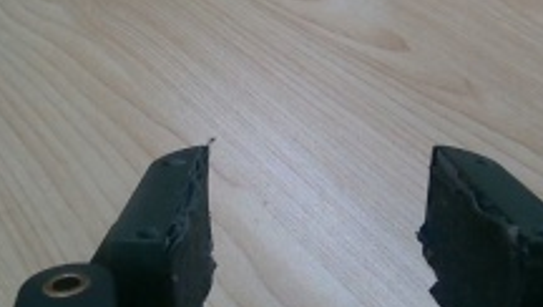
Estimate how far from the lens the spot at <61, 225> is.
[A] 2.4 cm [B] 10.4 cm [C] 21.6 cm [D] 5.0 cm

[C]

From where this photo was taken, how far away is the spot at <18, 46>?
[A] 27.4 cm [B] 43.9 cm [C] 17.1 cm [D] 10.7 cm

[A]

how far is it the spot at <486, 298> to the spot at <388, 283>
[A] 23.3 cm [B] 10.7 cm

[B]

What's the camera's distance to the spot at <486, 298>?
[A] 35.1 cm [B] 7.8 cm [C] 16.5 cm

[B]

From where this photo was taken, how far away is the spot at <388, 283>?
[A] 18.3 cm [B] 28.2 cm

[A]

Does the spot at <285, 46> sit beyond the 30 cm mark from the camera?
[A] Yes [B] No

[B]

